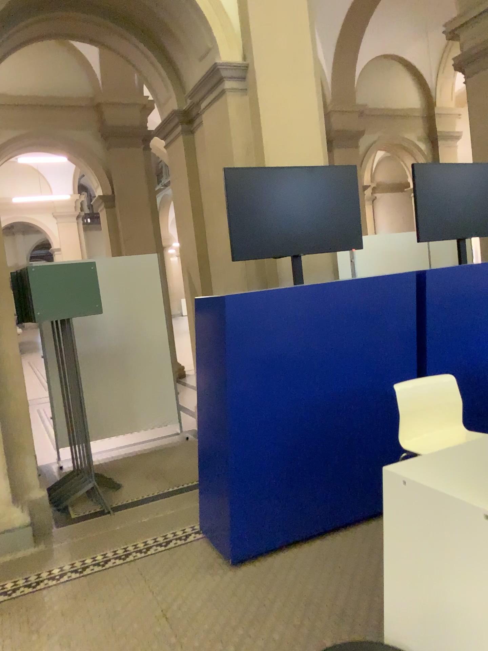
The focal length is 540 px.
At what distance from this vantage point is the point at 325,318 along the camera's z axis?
312 cm

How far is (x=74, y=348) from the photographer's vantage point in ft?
14.4

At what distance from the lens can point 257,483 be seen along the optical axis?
2963 millimetres

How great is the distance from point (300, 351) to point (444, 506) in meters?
1.63

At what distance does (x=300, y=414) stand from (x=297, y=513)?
568 millimetres

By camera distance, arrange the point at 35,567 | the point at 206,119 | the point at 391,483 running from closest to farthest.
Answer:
the point at 391,483 → the point at 35,567 → the point at 206,119

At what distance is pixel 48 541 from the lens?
11.5ft

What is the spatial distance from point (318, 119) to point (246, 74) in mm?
696

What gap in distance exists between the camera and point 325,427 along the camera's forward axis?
3.13 metres

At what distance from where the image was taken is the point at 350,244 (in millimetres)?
3486

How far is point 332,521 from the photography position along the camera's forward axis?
3.18 meters

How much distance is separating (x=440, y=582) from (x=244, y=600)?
1.38m

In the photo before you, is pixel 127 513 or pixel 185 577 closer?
pixel 185 577

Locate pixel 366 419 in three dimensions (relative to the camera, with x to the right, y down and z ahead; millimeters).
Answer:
(728, 577, 3252)

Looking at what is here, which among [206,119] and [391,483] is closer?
[391,483]

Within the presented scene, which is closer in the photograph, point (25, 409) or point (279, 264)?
point (25, 409)

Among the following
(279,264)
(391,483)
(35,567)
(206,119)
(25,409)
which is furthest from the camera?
(206,119)

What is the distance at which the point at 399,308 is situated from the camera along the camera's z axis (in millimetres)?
3352

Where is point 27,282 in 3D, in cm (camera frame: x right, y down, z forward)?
(-161, -31, 402)

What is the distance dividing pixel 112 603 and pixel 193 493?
4.50ft

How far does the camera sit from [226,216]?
3.22m

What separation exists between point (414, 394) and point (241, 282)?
2.25m

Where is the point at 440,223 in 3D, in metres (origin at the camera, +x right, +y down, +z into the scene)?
(1.38, -0.71, 3.83)
